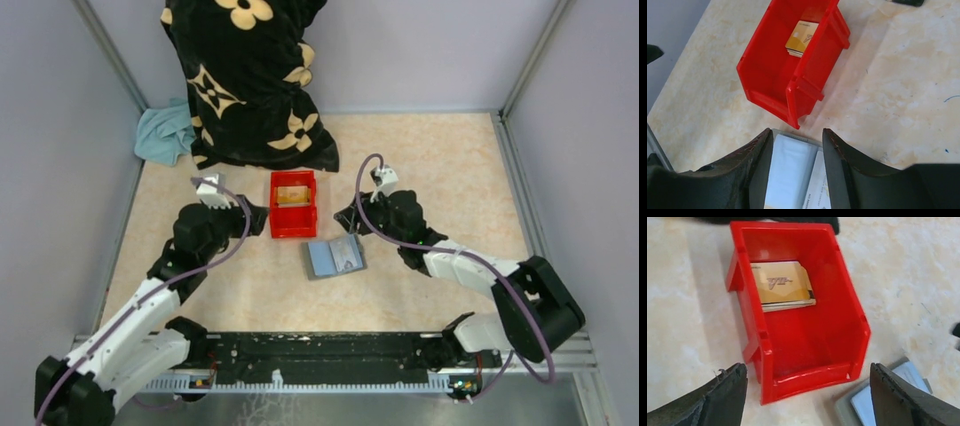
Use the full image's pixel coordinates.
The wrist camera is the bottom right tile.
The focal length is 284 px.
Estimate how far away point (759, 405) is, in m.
0.31
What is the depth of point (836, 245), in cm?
32.5
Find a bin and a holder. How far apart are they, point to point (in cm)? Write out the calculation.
Bin: at (853, 327), depth ≈ 31.2 cm
Holder: at (866, 416), depth ≈ 31.5 cm
Difference across the image ≈ 10.0 cm
Depth difference = 31.5 − 31.2 = 0.3 cm
Total distance = √(difference across the image² + depth difference²) = √(10.0² + 0.3²) = 10.0 cm
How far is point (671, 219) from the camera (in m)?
0.34
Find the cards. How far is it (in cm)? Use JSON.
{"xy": [781, 284], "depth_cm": 34.8}
